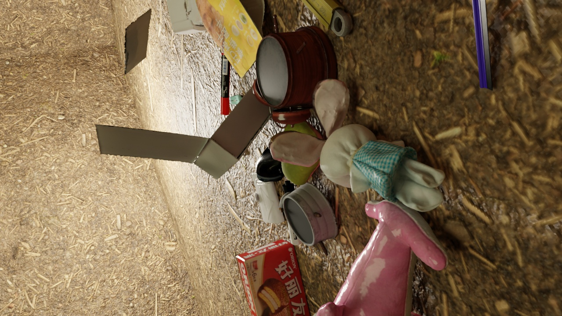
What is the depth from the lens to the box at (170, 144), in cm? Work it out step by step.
Edge pixels: (100, 153), (270, 113)
True size across the view: about 29.0 cm
Apparent size = sqrt((270 - 100)^2 + (153 - 113)^2) = 175 px
Focal length: about 400 px
Distance from the camera = focal length * true size / apparent size = 400 * 29.0 / 175 = 66.3 cm
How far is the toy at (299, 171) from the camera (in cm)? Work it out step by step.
Edge pixels: (303, 121), (299, 185)
True size across the view: about 10.3 cm
Apparent size = sqrt((303 - 299)^2 + (185 - 121)^2) = 64 px
Distance from the camera = focal length * true size / apparent size = 400 * 10.3 / 64 = 64.4 cm
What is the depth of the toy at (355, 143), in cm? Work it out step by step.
Edge pixels: (313, 93), (442, 202)
True size across the view: about 20.1 cm
Apparent size = sqrt((442 - 313)^2 + (202 - 93)^2) = 169 px
Distance from the camera = focal length * true size / apparent size = 400 * 20.1 / 169 = 47.6 cm
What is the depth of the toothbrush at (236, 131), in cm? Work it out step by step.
Edge pixels: (235, 106), (238, 159)
True size across the view: about 12.8 cm
Apparent size = sqrt((238 - 235)^2 + (159 - 106)^2) = 53 px
Distance from the camera = focal length * true size / apparent size = 400 * 12.8 / 53 = 96.6 cm
